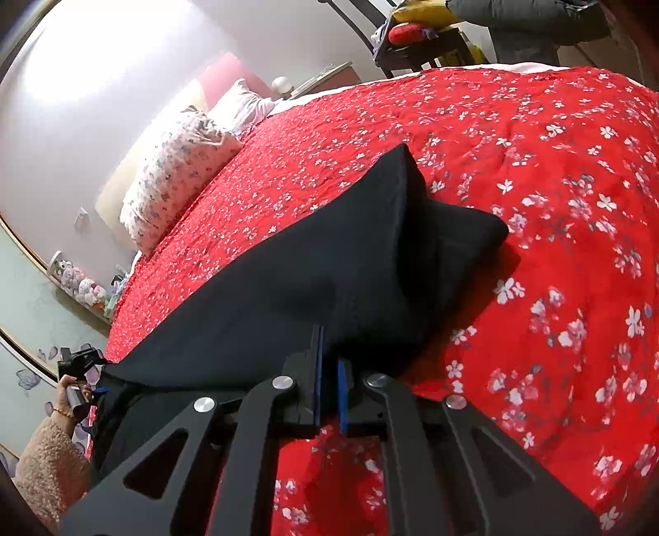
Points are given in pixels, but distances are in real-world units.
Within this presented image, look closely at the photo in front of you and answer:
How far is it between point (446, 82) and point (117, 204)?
2.01 meters

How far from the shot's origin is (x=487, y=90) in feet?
0.59

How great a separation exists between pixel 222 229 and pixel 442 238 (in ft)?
1.28

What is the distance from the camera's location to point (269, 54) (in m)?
1.27

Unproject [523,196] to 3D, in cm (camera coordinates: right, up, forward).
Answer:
(9.0, 3.4, 8.9)

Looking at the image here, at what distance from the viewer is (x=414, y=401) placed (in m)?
0.07

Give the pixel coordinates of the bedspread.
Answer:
[555, 247]

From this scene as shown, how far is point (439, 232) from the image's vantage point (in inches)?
4.18

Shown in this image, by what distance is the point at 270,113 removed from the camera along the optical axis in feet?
4.06

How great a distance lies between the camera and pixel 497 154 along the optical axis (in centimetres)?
11.6

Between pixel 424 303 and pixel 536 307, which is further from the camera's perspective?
pixel 424 303

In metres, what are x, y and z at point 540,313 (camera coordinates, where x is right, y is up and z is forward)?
(0.074, -0.016, 0.065)

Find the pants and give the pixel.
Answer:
(309, 268)

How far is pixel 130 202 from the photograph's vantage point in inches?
36.31

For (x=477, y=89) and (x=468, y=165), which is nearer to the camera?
(x=468, y=165)

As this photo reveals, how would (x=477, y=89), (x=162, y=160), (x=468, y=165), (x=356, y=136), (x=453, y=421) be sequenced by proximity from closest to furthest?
(x=453, y=421) < (x=468, y=165) < (x=477, y=89) < (x=356, y=136) < (x=162, y=160)

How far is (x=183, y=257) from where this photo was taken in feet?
1.65

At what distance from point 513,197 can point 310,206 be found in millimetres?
197

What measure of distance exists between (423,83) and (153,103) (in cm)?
185.2
